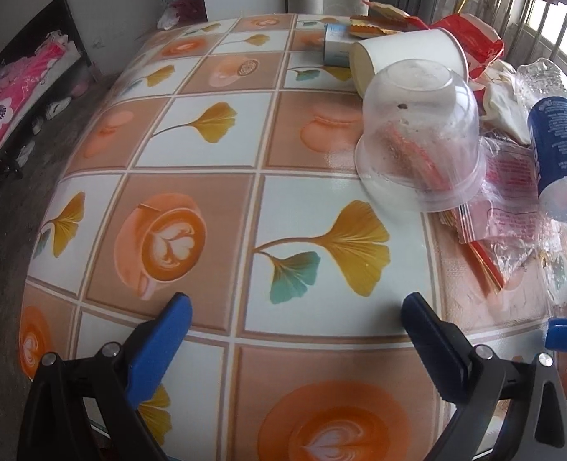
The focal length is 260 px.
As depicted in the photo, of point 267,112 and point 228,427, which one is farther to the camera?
point 267,112

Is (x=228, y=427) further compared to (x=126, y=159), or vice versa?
(x=126, y=159)

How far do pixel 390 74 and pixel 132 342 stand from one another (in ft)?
0.504

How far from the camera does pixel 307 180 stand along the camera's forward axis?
0.143 m

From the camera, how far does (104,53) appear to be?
111.6cm

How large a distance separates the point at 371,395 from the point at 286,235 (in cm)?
8.5

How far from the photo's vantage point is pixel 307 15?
320 millimetres

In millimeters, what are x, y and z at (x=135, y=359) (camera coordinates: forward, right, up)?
(63, -46, -40)

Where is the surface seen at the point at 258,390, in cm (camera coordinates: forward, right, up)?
(9.1, -1.1, -6.6)

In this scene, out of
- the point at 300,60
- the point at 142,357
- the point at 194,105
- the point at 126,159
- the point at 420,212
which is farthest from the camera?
the point at 300,60

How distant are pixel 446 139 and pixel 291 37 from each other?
0.906 feet

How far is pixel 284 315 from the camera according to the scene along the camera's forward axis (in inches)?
4.20

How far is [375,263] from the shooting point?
117 mm

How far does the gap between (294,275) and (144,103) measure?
0.211 m

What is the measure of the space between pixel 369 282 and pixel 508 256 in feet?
0.321

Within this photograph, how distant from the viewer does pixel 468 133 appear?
9.2 cm

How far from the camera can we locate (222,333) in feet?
0.339

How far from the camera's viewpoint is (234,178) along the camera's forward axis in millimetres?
145

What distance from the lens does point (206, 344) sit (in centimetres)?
10.1

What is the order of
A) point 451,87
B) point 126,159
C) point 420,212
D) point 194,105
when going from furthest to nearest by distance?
point 194,105
point 126,159
point 420,212
point 451,87

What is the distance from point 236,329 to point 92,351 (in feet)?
0.273

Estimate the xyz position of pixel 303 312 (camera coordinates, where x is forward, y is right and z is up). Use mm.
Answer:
(107, 8, -35)

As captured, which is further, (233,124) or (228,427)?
(233,124)
